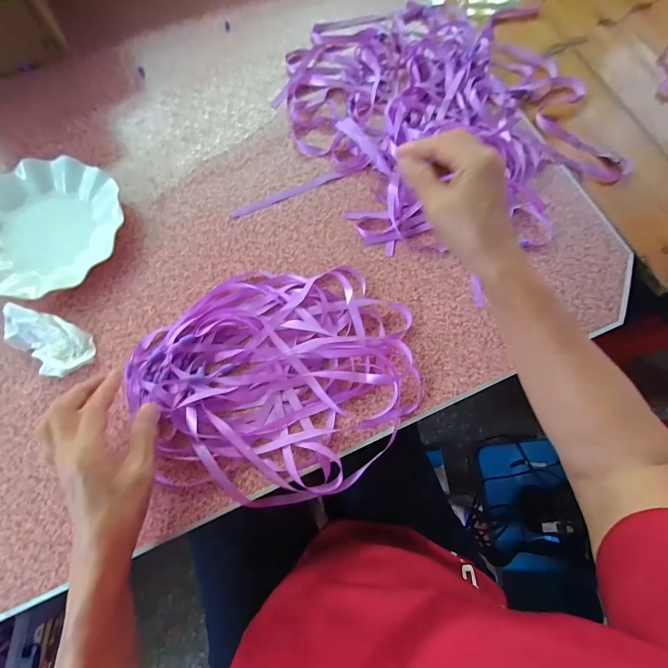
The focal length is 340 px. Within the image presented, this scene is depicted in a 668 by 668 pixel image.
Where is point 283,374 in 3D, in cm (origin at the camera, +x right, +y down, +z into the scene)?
(-5.7, 4.6, 37.7)

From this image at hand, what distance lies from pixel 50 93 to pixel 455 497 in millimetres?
1247

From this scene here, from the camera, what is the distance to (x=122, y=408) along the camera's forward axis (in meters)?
0.36

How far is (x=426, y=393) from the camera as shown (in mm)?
377

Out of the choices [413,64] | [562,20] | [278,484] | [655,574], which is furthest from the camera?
[562,20]

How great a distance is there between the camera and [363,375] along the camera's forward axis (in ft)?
1.19

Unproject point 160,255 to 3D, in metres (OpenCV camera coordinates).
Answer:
(-0.214, -0.096, 0.420)

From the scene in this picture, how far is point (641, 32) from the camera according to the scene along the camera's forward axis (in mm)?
557

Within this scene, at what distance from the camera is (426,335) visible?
15.74 inches

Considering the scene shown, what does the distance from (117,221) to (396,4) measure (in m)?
0.54

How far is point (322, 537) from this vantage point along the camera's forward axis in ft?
1.32

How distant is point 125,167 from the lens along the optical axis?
0.46 metres

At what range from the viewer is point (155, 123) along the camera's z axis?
1.580ft

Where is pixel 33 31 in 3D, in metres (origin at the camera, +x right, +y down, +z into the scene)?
(-0.400, -0.400, 0.462)

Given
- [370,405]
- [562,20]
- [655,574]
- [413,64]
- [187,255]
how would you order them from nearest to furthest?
[655,574] < [370,405] < [187,255] < [413,64] < [562,20]

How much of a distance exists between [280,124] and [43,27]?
337 mm

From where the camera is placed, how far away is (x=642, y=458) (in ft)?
0.91

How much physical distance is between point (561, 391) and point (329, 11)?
0.63 meters

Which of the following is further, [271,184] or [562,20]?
[562,20]

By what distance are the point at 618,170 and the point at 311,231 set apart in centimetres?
42.3

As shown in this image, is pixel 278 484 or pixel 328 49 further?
pixel 328 49

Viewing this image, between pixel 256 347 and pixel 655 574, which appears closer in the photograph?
pixel 655 574

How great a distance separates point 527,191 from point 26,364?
2.092 ft
